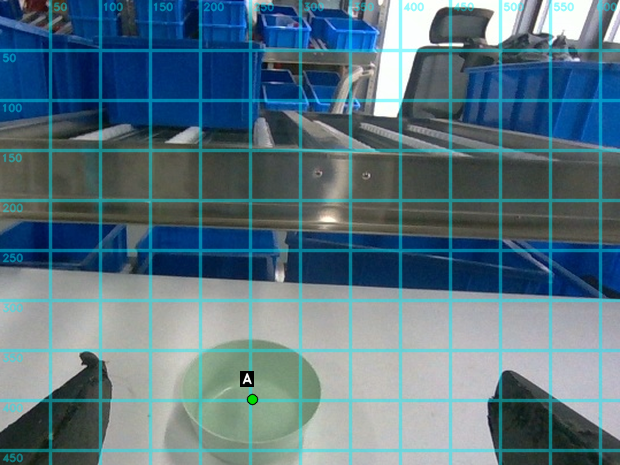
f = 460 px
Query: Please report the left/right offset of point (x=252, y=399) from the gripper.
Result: Left: 0.023 m
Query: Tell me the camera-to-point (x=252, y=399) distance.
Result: Around 0.439 m
